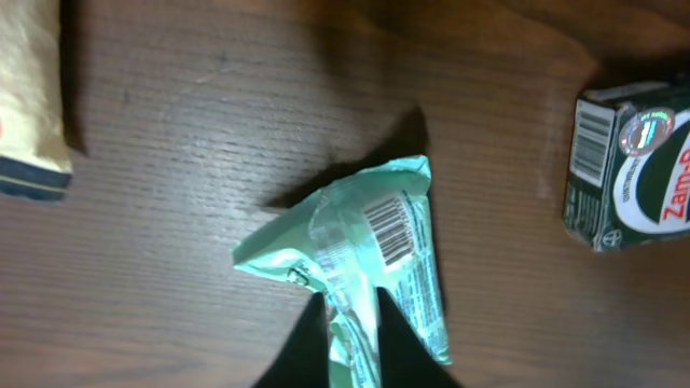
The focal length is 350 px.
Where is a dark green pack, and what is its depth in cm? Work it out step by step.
Location: (629, 171)
Edge pixels: (626, 86), (626, 246)
Size in the image = 246 - 86 = 160 px
Actual size ≈ 6.5 cm
Depth = focal length · actual size / size in the image = 350 · 6.5 / 160 = 14.2 cm
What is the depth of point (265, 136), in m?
0.138
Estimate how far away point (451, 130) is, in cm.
14.2
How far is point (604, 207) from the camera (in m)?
0.137
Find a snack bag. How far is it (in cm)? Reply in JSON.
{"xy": [35, 156], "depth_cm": 11.4}
